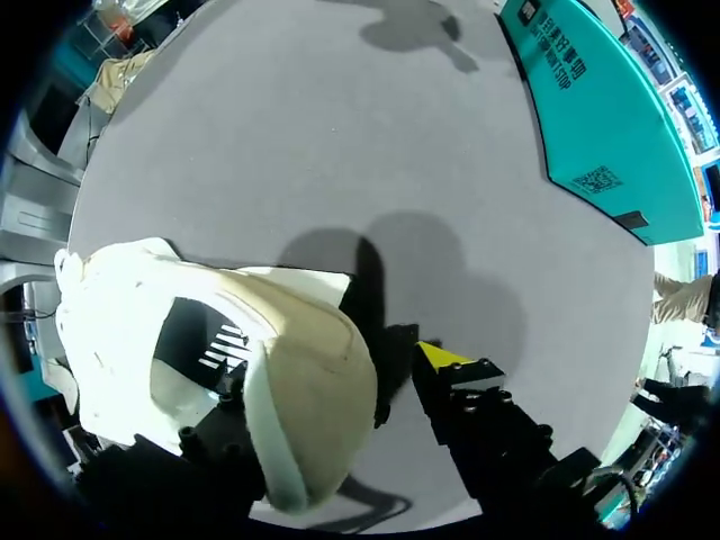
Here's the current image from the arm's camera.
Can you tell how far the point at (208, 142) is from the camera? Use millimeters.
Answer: Approximately 156 millimeters.
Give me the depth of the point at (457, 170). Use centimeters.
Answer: The point at (457, 170) sits about 16 centimeters away.
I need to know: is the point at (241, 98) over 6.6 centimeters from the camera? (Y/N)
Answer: Y
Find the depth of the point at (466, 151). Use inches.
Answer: 6 inches from the camera.
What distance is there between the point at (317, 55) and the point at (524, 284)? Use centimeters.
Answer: About 28 centimeters, straight-line.
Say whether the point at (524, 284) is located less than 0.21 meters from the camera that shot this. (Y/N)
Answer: Y
